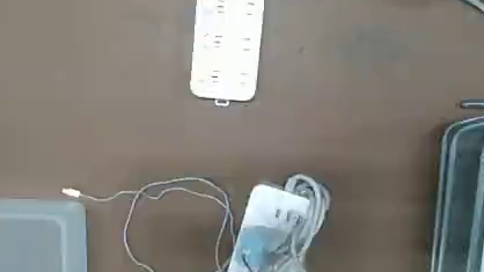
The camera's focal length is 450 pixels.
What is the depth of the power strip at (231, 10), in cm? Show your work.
Physical size ≈ 8.2 cm
Edges: (195, 8), (263, 13)
Size in pixels = √((263 - 195)² + (13 - 8)²) = 68 px
Distance from the camera = focal length × physical size / size in pixels = 450 × 8.2 / 68 = 54.3 cm
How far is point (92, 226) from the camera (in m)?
0.61
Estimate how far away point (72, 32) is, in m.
0.56
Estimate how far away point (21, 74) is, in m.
0.57
